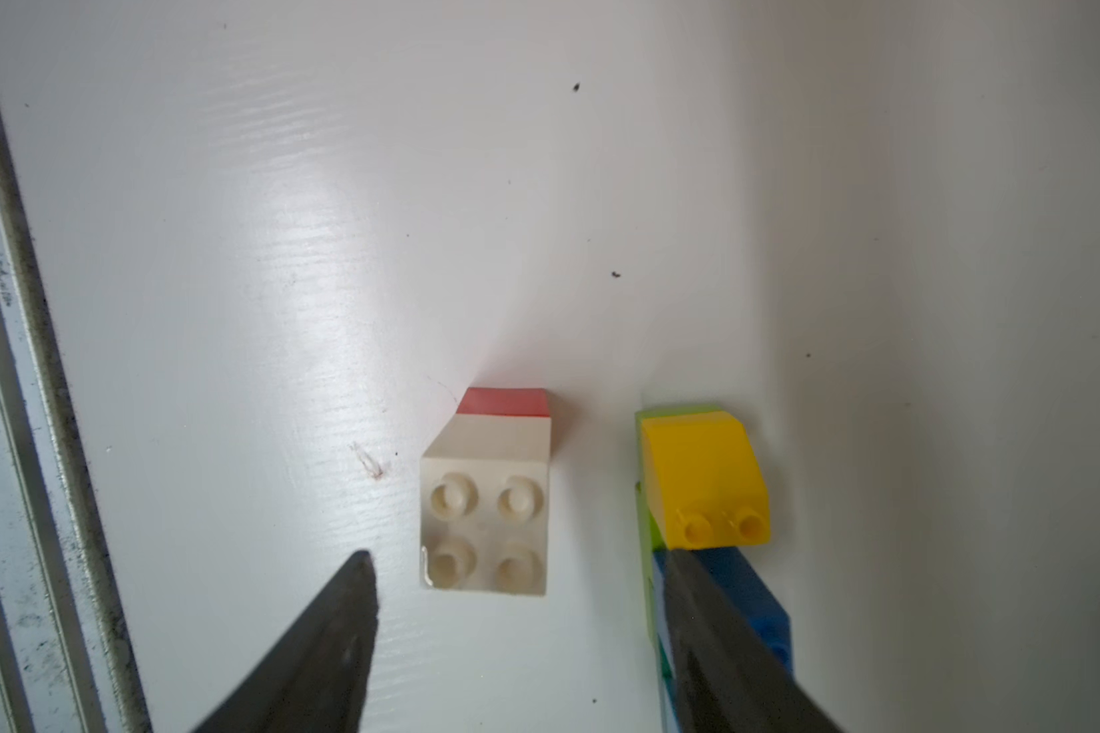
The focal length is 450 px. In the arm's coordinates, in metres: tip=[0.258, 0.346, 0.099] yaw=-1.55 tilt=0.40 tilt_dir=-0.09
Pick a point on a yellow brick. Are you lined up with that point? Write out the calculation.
Yellow brick: pixel (703, 481)
Spot straight below the gripper: (528, 554)
Offset right in the image ≈ 0.057 m
Offset up in the image ≈ 0.004 m
Image right, in the arm's axes = (cos(yaw), sin(yaw)) = (cos(-1.55), sin(-1.55)) = (0.021, -1.000)
Image up, in the arm's axes = (-sin(yaw), cos(yaw)) = (1.000, 0.021)
Move = offset right × image right + offset up × image up = 0.057 × (0.021, -1.000) + 0.004 × (1.000, 0.021) = (0.005, -0.057) m
Goal = tip + move = (0.258, 0.346) + (0.005, -0.057) = (0.263, 0.289) m
Length of the move = √(0.005² + (-0.057)²) = 0.057 m
Lined up (within 0.02 m)? 0.057 ≥ 0.02, so no
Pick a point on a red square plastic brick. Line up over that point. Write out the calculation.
Red square plastic brick: pixel (486, 401)
Spot straight below the gripper: (528, 554)
Offset right in the image ≈ -0.011 m
Offset up in the image ≈ 0.022 m
Image right, in the arm's axes = (cos(yaw), sin(yaw)) = (cos(-1.55), sin(-1.55)) = (0.021, -1.000)
Image up, in the arm's axes = (-sin(yaw), cos(yaw)) = (1.000, 0.021)
Move = offset right × image right + offset up × image up = -0.011 × (0.021, -1.000) + 0.022 × (1.000, 0.021) = (0.022, 0.011) m
Goal = tip + move = (0.258, 0.346) + (0.022, 0.011) = (0.280, 0.357) m
Length of the move = √(0.022² + 0.011²) = 0.025 m
Lined up to begin with (within 0.02 m)? 0.025 ≥ 0.02, so no
